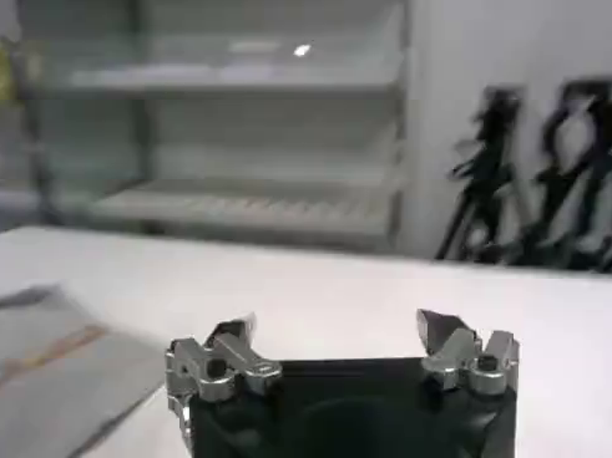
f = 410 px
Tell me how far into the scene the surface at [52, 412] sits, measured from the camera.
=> About 36.6cm
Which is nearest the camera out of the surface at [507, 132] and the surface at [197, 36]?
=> The surface at [507, 132]
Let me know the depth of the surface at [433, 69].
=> About 139.8cm
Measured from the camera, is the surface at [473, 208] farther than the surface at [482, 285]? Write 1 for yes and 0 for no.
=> 1
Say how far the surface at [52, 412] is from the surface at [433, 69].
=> About 141.4cm
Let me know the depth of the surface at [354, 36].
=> About 129.6cm
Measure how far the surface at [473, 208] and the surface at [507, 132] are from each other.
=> About 21.3cm
